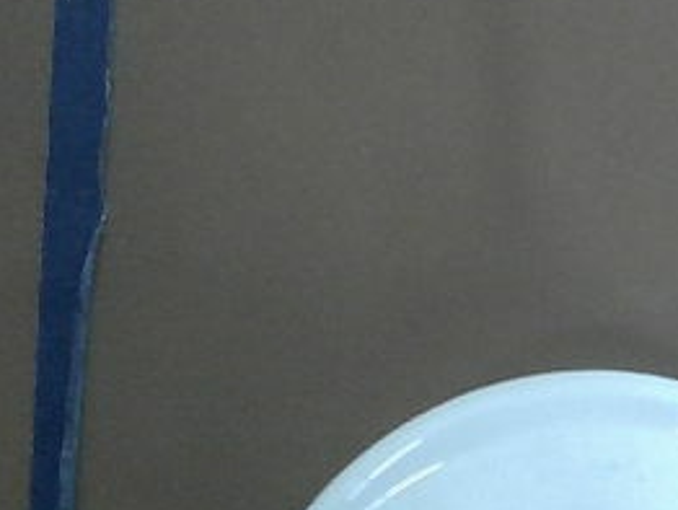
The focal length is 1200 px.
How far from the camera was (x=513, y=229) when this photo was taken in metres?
0.189

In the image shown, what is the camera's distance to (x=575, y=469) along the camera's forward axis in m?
0.177

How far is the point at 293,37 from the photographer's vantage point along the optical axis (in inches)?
7.60

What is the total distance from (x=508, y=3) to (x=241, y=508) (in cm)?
8.9

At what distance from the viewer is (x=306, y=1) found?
19.3cm

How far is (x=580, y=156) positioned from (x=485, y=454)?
48mm

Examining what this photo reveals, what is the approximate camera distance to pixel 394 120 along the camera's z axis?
19.1 cm

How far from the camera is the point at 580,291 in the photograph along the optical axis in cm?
18.7

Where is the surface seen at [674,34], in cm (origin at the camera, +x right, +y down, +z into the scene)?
(5.3, -3.5, 18.4)

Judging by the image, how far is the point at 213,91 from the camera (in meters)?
0.195

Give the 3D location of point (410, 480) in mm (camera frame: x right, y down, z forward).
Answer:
(11, 33, 180)

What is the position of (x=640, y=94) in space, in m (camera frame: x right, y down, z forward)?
(0.047, -0.025, 0.185)

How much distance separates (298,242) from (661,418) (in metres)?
0.062

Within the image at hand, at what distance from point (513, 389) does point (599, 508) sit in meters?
0.021

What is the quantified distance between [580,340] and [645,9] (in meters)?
0.054

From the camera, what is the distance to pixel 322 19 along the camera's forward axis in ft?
0.631

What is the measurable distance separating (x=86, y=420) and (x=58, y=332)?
0.014m

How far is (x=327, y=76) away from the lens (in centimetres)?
19.2
